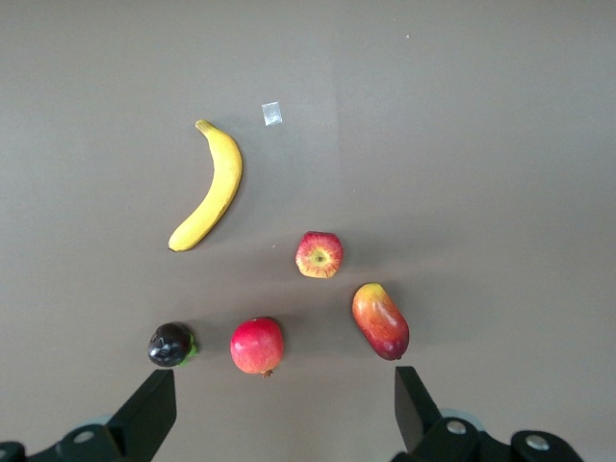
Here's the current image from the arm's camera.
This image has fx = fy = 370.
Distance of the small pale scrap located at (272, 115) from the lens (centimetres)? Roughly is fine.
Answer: approx. 53 cm
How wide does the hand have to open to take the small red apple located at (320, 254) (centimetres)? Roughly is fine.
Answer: approx. 6 cm
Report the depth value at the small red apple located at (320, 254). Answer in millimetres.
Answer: approx. 503 mm
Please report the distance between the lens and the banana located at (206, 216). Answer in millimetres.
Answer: approx. 520 mm
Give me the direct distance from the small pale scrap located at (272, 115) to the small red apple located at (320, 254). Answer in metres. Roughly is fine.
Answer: approx. 0.21 m
